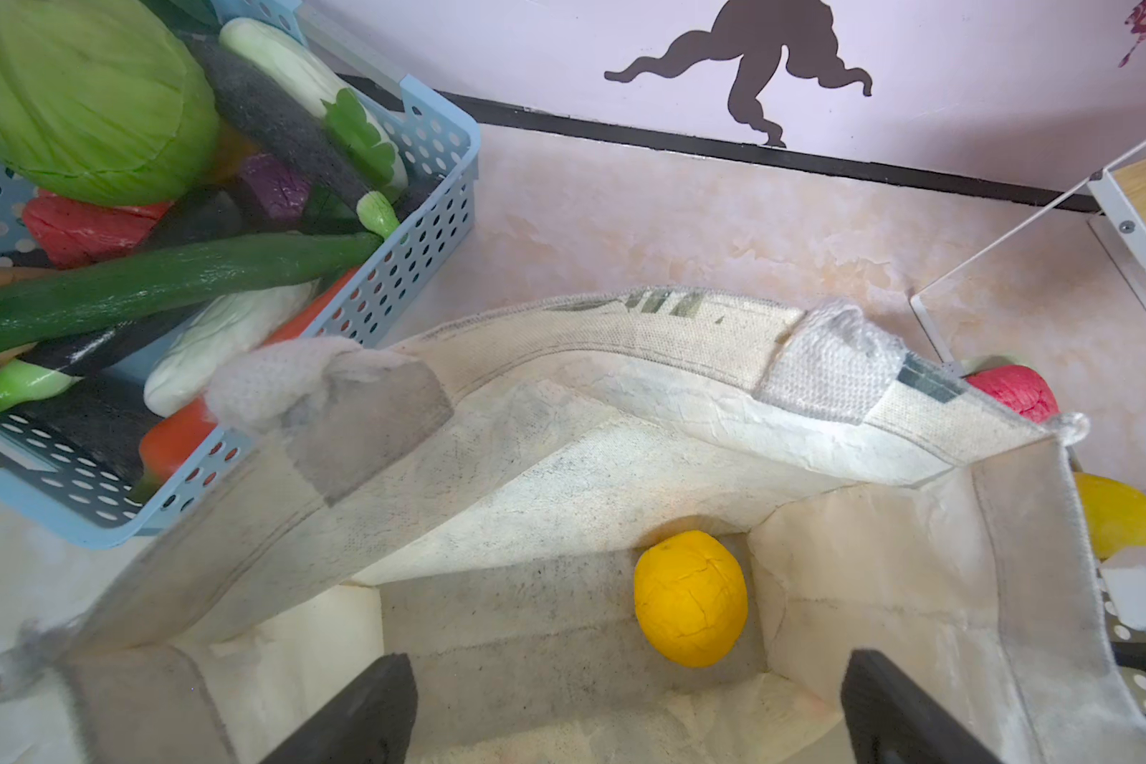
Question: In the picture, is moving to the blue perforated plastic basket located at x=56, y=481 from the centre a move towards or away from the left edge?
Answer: towards

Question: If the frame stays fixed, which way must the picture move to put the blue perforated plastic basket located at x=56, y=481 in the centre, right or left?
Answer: right

